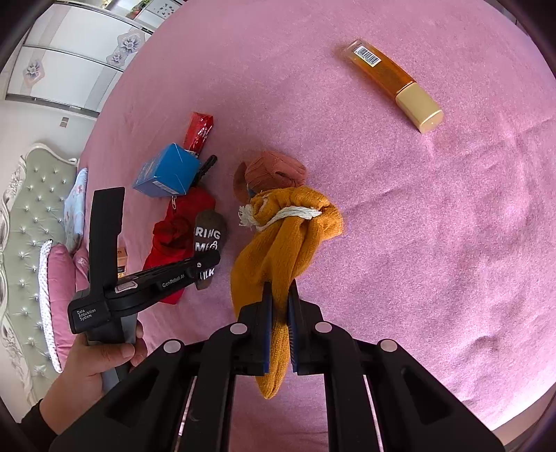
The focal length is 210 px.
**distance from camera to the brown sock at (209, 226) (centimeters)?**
I'd say 22.6 cm.

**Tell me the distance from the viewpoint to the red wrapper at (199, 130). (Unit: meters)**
0.266 m from the camera.

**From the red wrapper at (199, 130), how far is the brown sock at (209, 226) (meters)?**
Straight line: 0.149 m.

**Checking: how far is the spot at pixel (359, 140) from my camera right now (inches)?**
6.8 in from the camera.

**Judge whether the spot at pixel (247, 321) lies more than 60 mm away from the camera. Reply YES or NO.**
YES

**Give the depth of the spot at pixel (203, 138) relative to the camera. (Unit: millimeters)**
I'd estimate 275 mm.

